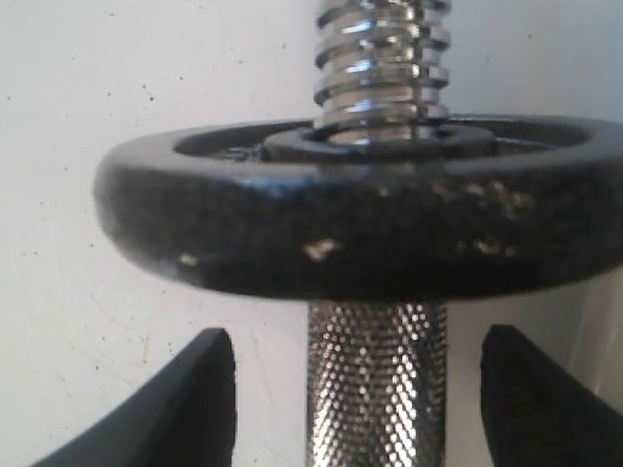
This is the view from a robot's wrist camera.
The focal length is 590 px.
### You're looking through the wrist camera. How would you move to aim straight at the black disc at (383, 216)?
right: 0 in, then up: 2 in

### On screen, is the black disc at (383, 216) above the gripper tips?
yes

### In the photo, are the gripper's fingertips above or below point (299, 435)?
above

